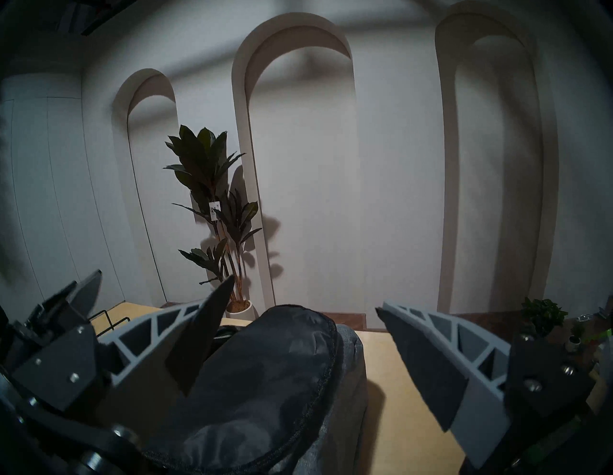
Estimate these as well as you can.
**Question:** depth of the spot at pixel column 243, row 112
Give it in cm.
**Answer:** 160.6

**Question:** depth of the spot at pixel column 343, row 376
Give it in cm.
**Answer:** 26.9

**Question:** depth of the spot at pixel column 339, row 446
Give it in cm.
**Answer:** 22.9

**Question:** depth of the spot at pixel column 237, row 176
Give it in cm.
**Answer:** 160.9

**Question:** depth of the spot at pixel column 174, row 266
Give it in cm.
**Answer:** 222.9

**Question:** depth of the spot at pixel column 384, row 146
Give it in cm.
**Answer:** 135.0

